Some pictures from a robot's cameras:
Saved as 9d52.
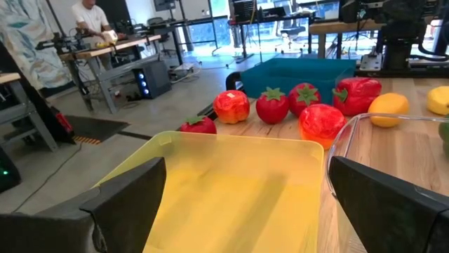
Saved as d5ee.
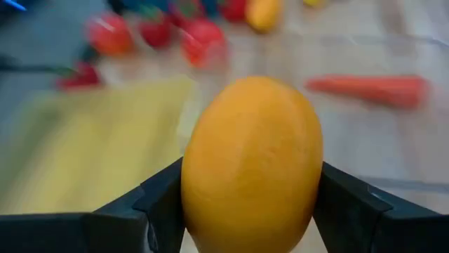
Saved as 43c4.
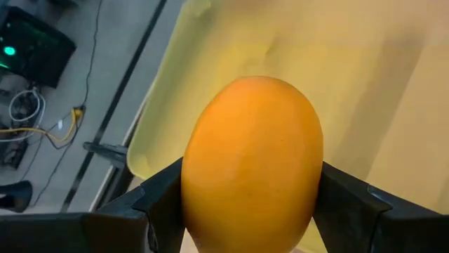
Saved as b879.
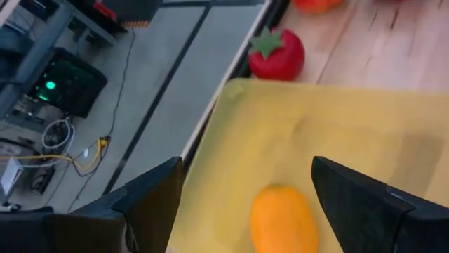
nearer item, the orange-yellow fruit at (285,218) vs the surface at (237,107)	the orange-yellow fruit at (285,218)
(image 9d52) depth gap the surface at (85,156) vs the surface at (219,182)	186.4cm
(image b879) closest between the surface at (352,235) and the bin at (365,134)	the surface at (352,235)
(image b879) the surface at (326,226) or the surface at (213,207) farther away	the surface at (213,207)
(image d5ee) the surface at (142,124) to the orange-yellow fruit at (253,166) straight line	31.8cm
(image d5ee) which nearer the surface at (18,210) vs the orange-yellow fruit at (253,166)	the orange-yellow fruit at (253,166)
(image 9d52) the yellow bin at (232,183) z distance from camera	33.8cm
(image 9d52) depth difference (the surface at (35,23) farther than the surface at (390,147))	326.7cm
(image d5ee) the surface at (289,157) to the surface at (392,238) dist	3.4cm
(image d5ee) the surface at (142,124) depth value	35.8cm
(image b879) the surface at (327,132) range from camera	25.1cm
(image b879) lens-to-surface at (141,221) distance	6.7cm
